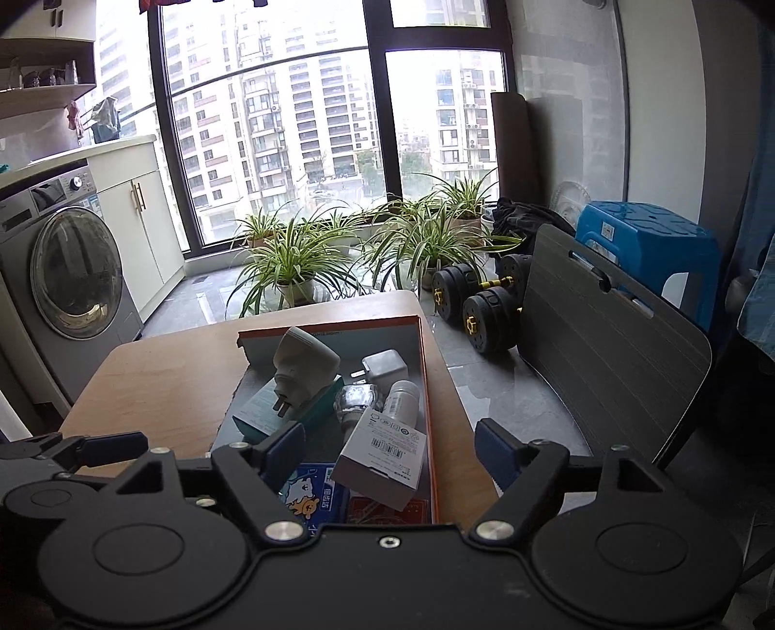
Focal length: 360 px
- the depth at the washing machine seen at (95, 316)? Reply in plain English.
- Approximately 97.4 cm.
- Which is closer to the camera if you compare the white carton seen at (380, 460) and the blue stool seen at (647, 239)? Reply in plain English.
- The white carton.
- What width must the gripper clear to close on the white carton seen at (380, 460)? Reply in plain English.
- Probably around 5.5 cm.
